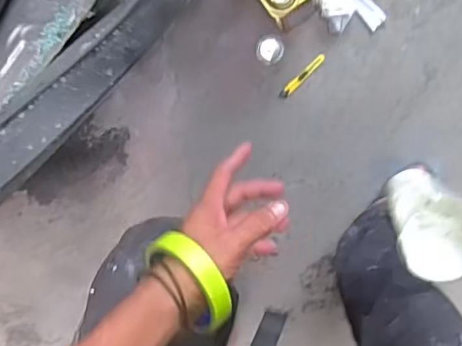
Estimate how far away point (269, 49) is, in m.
1.104
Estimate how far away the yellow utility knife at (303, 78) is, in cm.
111.4
